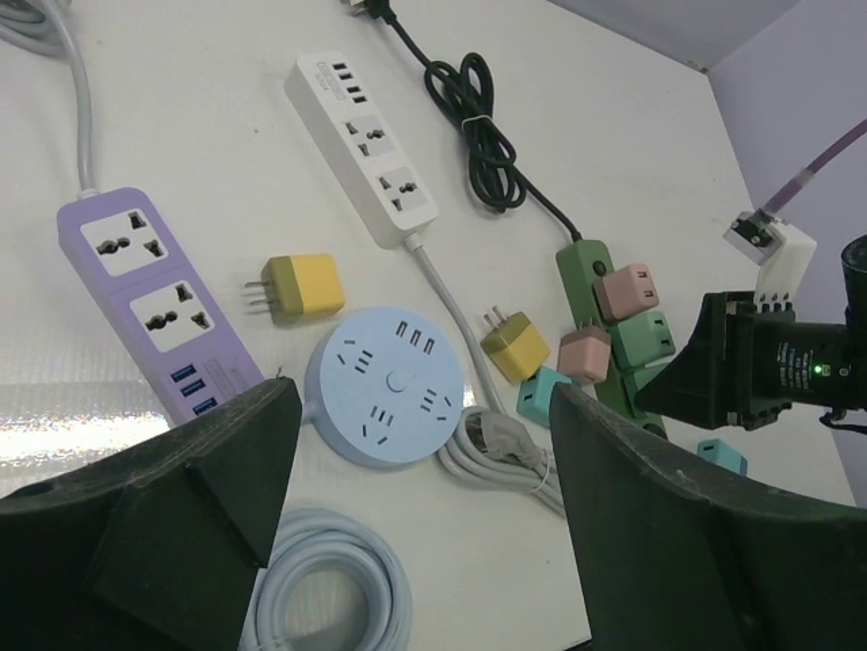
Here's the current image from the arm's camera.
Which side of the plug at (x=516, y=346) would I tap, left or right as seen in the image, to move it closer to the white power strip at (x=332, y=101)?
right

With y pointing up, when moving the mouse from the plug to the white power strip at (x=332, y=101), is the vertical offset positive or negative?
positive

If the white power strip at (x=332, y=101) were pushed straight away from the plug, which way would it move from the camera's view, right or left?
left

If objects were handed over in order from the top of the image to the bottom, which of the white power strip at (x=332, y=101) or the plug would be handed over last?
the plug

In a top-bottom mirrored copy of this photo, which side shows the green power strip at (x=585, y=261), right or left?
right

